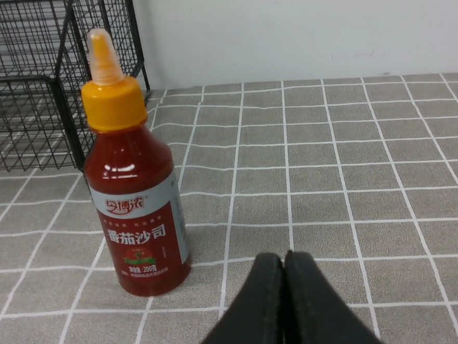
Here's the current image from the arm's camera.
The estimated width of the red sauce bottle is 52 millimeters.
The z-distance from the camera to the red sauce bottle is 273 millimeters.
